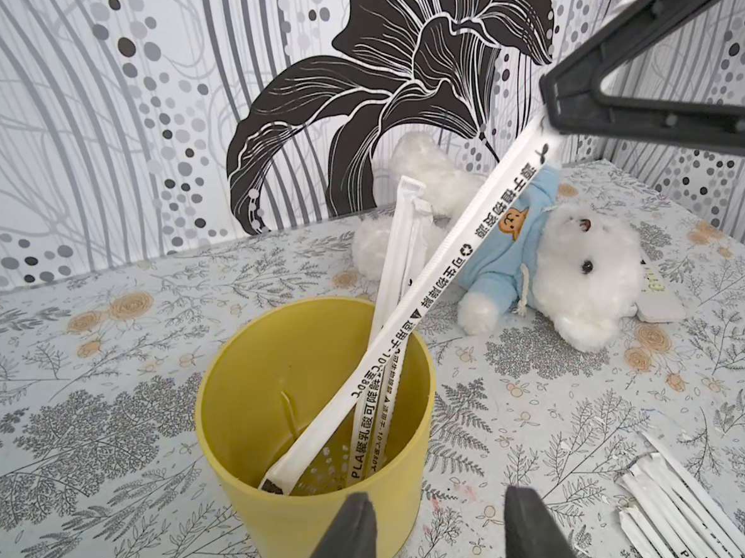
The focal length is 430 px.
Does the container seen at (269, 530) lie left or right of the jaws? left
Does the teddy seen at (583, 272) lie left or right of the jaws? right
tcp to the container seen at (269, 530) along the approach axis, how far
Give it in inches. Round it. 2 in
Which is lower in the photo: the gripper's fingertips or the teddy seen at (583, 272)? the gripper's fingertips
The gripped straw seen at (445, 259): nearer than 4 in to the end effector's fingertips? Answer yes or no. yes
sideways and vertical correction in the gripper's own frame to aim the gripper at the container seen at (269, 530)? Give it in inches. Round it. 3 in to the left / 4 in down
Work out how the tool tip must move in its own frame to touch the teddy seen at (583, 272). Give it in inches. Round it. 6 in to the right / 4 in down / 12 in forward
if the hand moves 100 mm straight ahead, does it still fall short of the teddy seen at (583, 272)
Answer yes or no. yes
